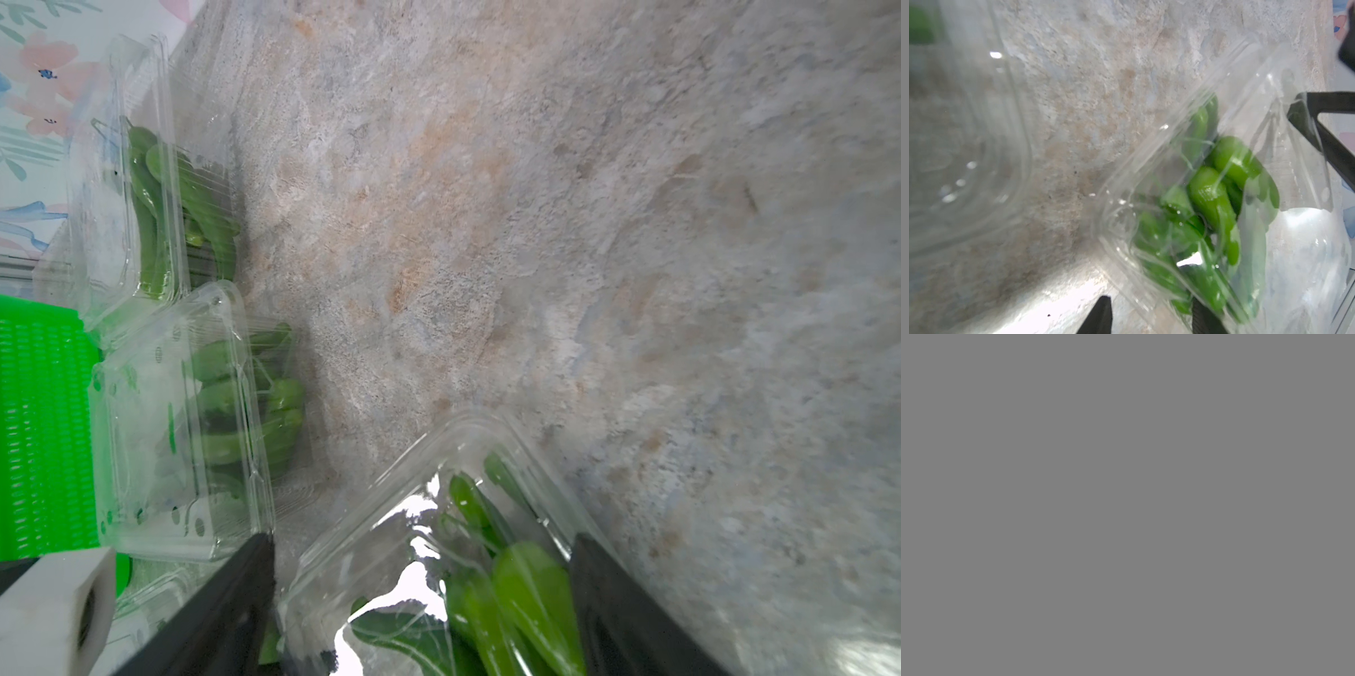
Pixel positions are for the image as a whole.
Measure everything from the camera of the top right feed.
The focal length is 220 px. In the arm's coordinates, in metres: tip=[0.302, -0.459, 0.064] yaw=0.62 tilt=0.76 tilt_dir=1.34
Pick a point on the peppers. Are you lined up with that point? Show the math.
Peppers: at (1213, 198)
Going straight down, the gripper lands at: (1108, 269)
Error right in the image ≈ 0.050 m
Error up in the image ≈ 0.038 m
Image right, in the arm's axes = (cos(yaw), sin(yaw)) = (cos(0.62), sin(0.62)) = (0.814, 0.581)
Image up, in the arm's axes = (-sin(yaw), cos(yaw)) = (-0.581, 0.814)
Move = error right · image right + error up · image up = 0.050 · (0.814, 0.581) + 0.038 · (-0.581, 0.814) = (0.019, 0.060) m
New position = tip + move = (0.302, -0.459) + (0.019, 0.060) = (0.321, -0.399) m
Distance to move = √(0.019² + 0.060²) = 0.063 m
Lined up (within 0.02 m)? 0.063 ≥ 0.02, so no
